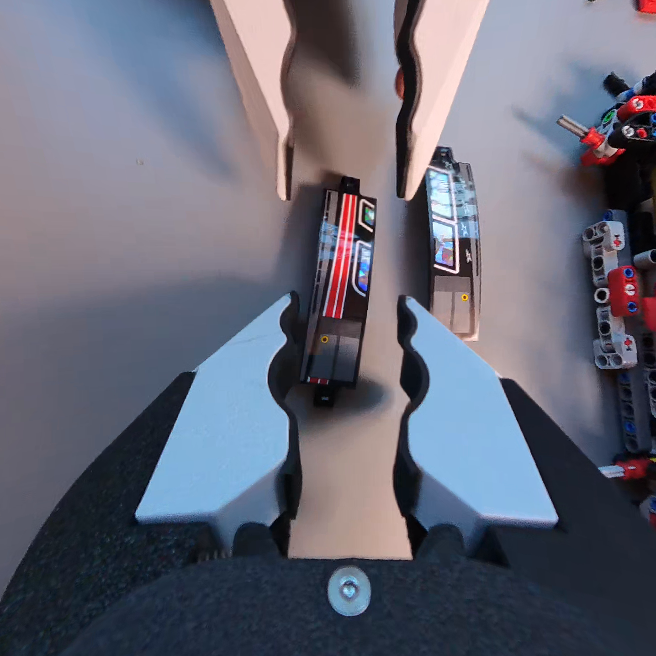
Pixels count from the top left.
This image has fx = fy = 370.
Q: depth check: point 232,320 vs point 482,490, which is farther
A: point 232,320
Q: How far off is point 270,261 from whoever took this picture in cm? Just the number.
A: 16.2
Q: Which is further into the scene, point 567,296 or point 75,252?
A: point 567,296
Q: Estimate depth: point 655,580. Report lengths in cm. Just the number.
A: 5.1
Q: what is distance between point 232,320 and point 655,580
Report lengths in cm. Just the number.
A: 14.4
